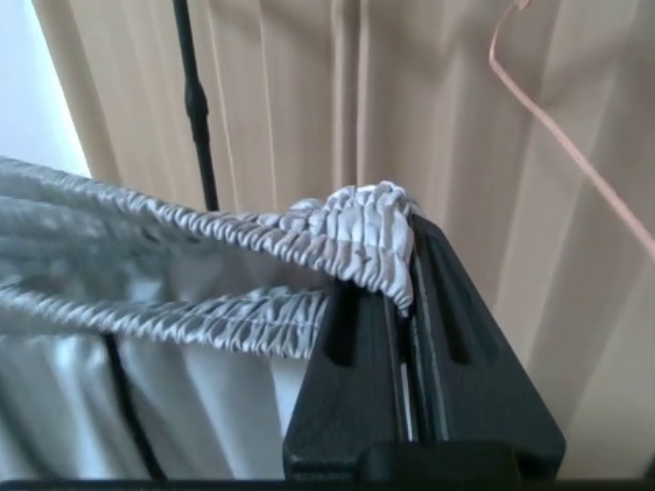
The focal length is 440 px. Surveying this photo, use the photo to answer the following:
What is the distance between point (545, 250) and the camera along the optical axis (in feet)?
2.144

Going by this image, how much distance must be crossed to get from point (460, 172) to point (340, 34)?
291 millimetres

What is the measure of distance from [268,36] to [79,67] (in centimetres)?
70.4

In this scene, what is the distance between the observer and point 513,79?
564mm

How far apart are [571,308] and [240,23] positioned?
2.503 feet

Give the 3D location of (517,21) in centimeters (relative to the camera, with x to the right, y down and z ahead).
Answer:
(23.6, -27.9, 52.7)

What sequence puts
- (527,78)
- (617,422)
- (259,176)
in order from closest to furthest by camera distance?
(527,78)
(617,422)
(259,176)

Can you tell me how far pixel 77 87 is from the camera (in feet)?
4.134

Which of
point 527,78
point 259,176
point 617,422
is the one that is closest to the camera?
point 527,78

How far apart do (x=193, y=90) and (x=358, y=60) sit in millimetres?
267

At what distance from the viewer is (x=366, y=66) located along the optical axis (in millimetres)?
694

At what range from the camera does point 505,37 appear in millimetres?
546

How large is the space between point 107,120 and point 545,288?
1.184m

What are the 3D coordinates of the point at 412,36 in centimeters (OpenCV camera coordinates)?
(12.2, -29.8, 61.8)

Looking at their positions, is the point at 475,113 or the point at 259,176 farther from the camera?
the point at 259,176

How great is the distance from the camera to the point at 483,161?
644 mm

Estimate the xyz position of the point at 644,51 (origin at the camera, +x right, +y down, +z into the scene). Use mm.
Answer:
(362, -222, 472)

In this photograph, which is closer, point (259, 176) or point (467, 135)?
point (467, 135)

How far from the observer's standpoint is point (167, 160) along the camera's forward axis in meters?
1.161

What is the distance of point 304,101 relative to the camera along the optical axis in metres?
0.792

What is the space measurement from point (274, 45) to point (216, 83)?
19.0cm

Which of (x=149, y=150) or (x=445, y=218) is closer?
(x=445, y=218)

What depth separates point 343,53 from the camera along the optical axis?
71.3 centimetres
